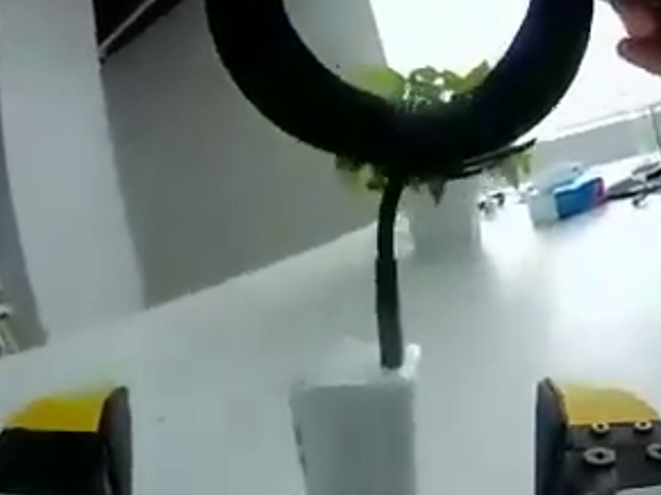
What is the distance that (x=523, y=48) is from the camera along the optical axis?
89 millimetres

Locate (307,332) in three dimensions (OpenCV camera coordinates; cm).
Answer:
(-2.7, 10.3, 57.6)

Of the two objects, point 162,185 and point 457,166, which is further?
point 162,185

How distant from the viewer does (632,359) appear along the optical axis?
0.884ft

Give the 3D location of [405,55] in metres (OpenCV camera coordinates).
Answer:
(0.382, -0.952, 2.255)

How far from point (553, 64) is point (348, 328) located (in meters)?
0.482

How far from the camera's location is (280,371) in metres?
0.462

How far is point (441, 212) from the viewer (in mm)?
827

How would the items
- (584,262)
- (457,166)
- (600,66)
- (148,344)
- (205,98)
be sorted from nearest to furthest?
(457,166) → (584,262) → (148,344) → (600,66) → (205,98)

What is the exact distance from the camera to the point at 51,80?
2317 millimetres

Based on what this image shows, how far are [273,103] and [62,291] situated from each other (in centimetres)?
266.6

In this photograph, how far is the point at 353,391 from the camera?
0.126 metres

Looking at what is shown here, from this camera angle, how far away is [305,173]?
8.991ft

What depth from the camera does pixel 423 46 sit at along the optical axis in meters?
2.189

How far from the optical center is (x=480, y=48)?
2043 millimetres

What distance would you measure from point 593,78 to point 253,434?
2069 millimetres

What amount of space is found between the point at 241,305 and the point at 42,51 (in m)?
2.407

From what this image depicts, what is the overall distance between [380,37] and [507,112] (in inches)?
95.84

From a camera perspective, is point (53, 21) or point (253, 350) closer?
point (253, 350)

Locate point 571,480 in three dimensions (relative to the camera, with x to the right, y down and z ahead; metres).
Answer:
(0.042, 0.043, 0.070)

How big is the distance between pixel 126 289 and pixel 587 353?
275.4 cm

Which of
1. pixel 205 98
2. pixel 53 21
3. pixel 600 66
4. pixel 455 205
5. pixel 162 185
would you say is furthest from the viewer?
pixel 162 185
